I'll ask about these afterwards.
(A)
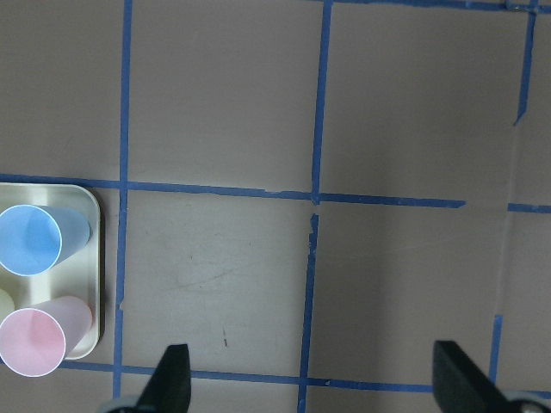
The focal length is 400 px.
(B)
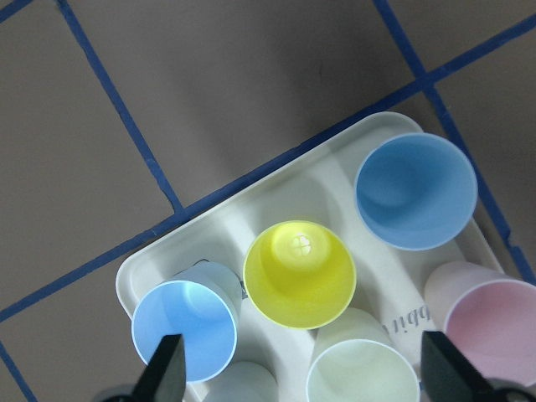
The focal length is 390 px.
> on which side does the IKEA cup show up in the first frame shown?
Left
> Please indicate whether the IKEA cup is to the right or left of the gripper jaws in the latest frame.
Right
